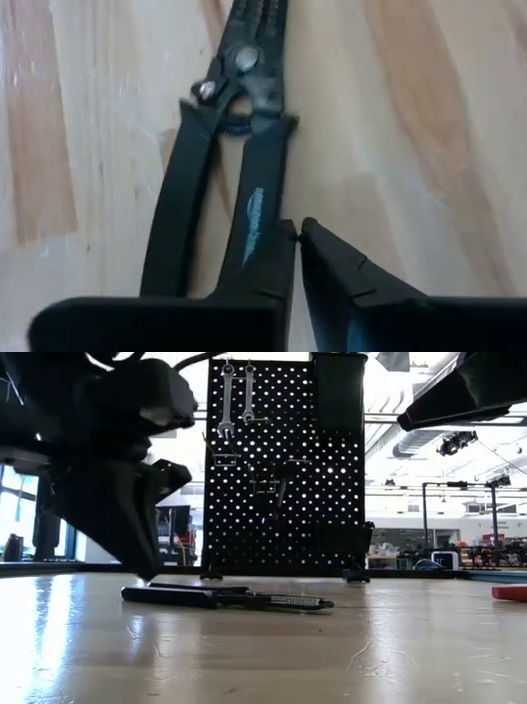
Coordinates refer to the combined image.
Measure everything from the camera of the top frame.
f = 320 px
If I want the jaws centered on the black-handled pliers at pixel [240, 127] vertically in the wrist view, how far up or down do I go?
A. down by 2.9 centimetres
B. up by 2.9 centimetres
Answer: B
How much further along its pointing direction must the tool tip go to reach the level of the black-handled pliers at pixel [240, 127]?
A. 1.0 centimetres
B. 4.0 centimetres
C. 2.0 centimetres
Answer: B
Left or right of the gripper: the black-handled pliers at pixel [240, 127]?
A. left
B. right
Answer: A
